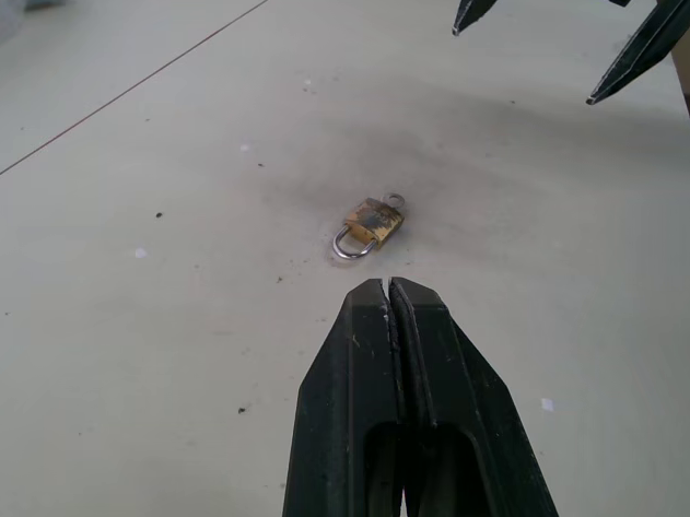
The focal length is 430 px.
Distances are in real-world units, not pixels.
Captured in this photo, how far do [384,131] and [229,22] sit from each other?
19.2 centimetres

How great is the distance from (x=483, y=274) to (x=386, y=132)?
0.397 feet

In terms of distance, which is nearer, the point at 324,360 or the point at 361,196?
the point at 324,360

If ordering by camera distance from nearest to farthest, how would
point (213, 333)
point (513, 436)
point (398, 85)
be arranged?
point (513, 436) → point (213, 333) → point (398, 85)

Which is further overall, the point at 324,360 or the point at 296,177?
the point at 296,177

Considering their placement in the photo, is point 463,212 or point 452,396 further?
point 463,212

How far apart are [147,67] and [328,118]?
0.141 m

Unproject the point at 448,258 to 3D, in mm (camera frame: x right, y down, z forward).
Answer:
(52, 0, 218)

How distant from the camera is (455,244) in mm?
225

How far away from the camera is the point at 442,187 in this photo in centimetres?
25.3

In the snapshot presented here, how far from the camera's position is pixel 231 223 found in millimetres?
218

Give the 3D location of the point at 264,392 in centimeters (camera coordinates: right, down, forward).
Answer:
(-3.1, 5.2, 16.4)

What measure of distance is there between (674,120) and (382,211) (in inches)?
10.68

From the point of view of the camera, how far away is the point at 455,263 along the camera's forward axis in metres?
0.216

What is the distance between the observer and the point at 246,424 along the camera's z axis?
6.15 inches

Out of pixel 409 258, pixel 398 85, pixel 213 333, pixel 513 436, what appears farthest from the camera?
pixel 398 85

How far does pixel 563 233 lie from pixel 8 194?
0.294 meters

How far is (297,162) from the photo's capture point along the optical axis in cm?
25.5

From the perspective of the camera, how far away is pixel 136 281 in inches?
7.46

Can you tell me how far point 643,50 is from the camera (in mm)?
170

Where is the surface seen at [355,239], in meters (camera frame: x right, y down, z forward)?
(0.006, -0.009, 0.221)

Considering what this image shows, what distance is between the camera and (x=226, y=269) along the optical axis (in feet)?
0.655

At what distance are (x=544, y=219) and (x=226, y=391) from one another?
0.191m
